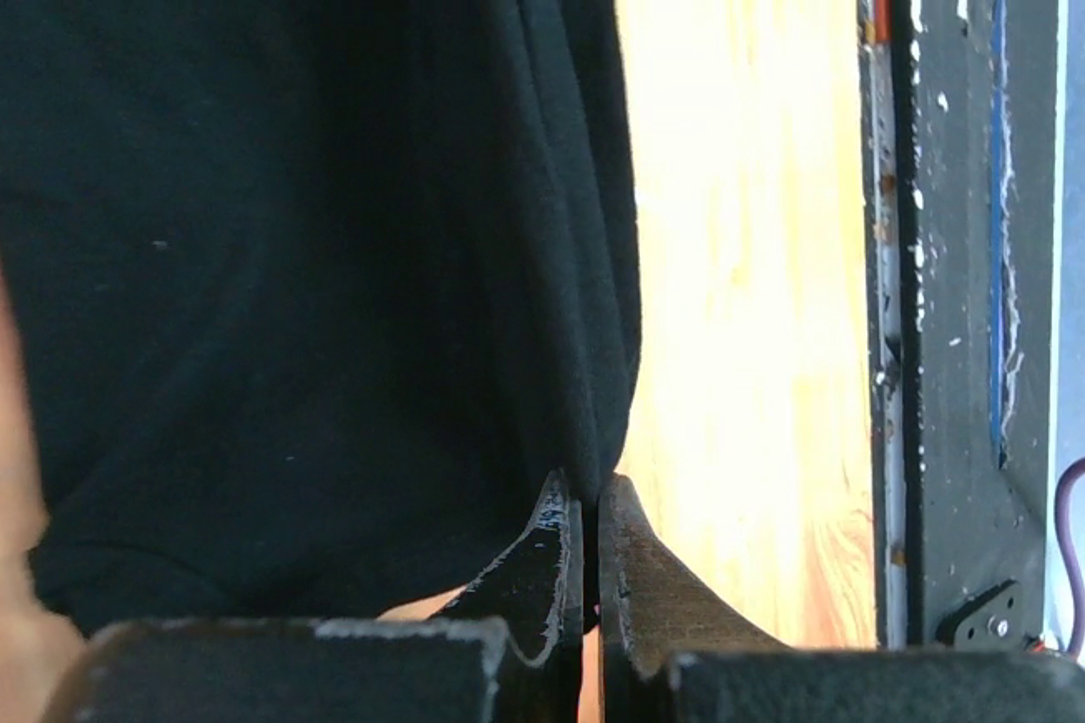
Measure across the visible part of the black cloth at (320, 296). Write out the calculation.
Real size ~ 14.7 cm
Edges: (15, 317), (637, 276)
Size in the image = sqrt((637 - 15)**2 + (317 - 276)**2) = 623 px
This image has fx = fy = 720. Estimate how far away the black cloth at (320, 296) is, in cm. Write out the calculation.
Distance from the camera = focal length * real size / size in the image = 720 * 14.7 / 623 = 17.0 cm
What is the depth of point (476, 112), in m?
0.17
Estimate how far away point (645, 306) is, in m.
0.23
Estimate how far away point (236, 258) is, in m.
0.16
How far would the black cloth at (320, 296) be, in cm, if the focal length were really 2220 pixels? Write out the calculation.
Distance from the camera = focal length * real size / size in the image = 2220 * 14.7 / 623 = 52.4 cm
